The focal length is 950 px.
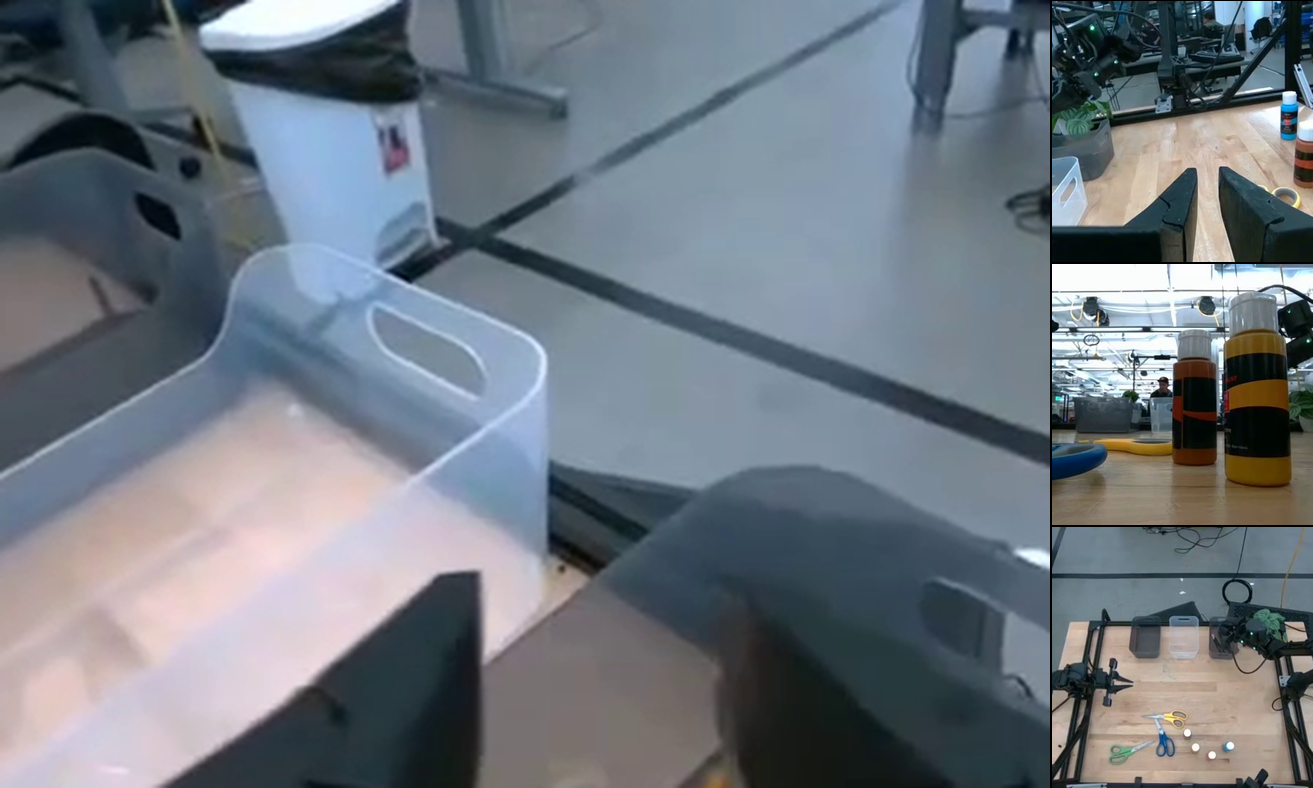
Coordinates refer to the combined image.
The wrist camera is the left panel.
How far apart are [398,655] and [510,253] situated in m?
2.355

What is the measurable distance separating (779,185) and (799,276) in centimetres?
45.7

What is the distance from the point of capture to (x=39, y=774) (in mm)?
183

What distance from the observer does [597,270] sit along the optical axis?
2278mm

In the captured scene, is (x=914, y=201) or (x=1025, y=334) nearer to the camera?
(x=1025, y=334)

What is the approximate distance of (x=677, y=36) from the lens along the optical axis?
11.298ft

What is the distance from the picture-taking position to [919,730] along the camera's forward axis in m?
0.067

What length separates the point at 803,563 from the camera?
200mm

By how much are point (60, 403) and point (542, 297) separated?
6.185 ft

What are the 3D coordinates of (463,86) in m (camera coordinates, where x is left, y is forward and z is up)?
(0.208, 3.210, 1.016)

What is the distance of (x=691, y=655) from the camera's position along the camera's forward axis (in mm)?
269

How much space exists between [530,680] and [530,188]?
8.055 ft

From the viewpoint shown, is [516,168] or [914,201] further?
[516,168]

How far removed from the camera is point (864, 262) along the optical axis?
7.125 feet

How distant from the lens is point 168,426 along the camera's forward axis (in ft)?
1.218

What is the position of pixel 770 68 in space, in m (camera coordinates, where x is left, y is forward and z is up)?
(-0.792, 3.147, 1.048)

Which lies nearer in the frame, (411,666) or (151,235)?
(411,666)
